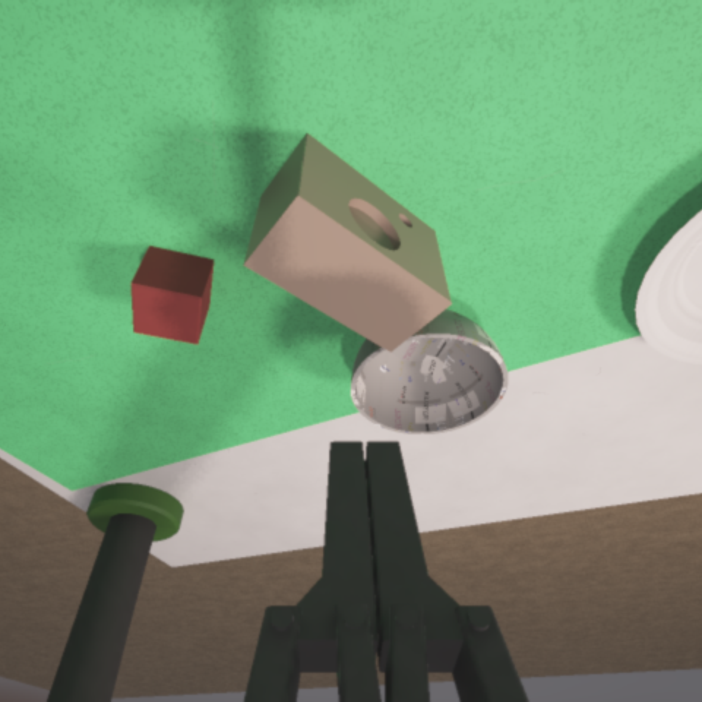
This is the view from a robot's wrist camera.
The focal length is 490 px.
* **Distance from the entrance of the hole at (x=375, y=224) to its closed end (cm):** 0.5
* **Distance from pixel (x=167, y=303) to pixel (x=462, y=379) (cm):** 18.6
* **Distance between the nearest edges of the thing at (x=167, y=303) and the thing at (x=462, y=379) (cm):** 8.9
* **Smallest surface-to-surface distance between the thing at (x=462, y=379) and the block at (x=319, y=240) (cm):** 0.5
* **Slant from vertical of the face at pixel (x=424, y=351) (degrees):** 90
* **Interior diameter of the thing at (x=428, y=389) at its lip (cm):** 8.4
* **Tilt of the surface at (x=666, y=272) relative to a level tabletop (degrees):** 27
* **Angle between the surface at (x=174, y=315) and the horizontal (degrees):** 0
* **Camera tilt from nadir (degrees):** 46
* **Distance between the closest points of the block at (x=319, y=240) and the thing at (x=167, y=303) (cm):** 4.9
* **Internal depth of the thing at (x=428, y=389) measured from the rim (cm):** 4.4
